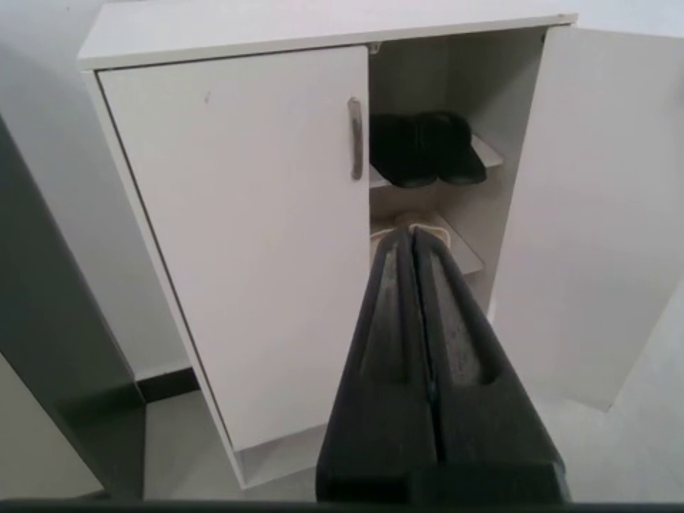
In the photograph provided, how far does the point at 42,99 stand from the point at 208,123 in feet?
1.081

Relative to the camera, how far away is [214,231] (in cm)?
51.3

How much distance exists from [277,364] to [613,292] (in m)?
0.515

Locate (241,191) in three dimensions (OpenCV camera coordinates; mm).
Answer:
(-104, -68, 495)

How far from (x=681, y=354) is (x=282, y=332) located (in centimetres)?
89.3

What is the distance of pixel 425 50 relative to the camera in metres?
0.718

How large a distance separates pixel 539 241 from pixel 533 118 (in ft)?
0.598

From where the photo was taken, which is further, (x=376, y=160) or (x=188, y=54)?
(x=376, y=160)

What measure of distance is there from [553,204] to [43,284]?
695 mm

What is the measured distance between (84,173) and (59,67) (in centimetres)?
14.1

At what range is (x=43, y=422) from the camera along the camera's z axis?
0.606 metres

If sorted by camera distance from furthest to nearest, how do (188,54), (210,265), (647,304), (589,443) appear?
(589,443)
(647,304)
(210,265)
(188,54)

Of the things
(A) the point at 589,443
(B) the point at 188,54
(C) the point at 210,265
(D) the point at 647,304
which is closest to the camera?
(B) the point at 188,54

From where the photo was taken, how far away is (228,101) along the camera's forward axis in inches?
17.33

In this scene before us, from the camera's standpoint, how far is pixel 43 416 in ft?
1.970

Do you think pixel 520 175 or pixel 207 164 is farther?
pixel 520 175

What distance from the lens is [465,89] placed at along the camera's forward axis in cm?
69.8

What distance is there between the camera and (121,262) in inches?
31.28

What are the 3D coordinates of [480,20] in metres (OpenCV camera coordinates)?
(0.143, -0.242, 0.468)

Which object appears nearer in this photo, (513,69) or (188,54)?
(188,54)

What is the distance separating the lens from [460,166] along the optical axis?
599 millimetres

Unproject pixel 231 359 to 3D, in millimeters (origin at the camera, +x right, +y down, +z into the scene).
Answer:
(-147, 138, 631)

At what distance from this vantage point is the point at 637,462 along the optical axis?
2.654 feet
